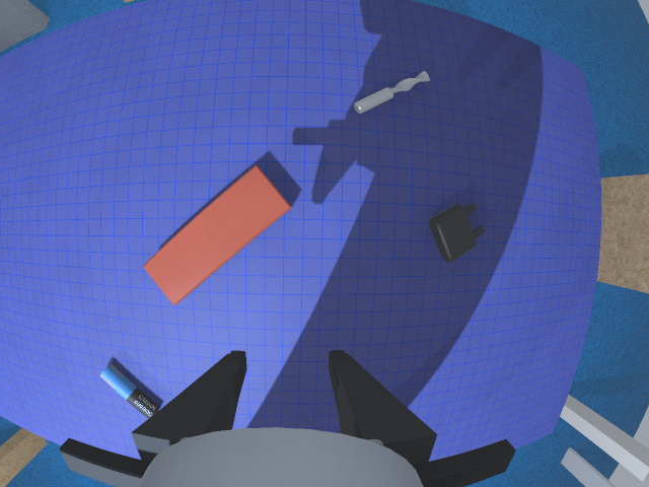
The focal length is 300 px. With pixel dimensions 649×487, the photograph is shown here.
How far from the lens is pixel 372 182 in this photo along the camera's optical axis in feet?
0.78

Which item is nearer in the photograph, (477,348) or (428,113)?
(428,113)

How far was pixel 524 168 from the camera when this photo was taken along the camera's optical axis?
0.844ft

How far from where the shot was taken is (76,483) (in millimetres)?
1003

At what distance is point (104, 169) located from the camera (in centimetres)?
20.8

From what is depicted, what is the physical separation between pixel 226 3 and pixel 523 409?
56.9 centimetres

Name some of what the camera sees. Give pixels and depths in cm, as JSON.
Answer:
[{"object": "block", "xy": [216, 234], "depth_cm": 20.2}, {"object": "battery", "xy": [129, 392], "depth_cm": 21.1}, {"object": "plug", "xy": [454, 231], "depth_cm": 23.3}]

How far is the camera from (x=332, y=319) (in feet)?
0.80

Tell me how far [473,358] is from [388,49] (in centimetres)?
30.9

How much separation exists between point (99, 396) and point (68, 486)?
7.477 feet

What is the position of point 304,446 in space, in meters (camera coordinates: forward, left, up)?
(0.035, 0.002, -0.028)

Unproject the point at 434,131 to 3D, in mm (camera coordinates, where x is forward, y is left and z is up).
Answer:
(242, -100, 99)

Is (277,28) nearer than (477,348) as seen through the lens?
Yes

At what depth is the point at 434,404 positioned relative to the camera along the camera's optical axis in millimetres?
266

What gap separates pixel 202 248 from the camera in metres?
0.20

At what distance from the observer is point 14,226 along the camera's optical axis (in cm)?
19.5

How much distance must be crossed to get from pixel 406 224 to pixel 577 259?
251 mm
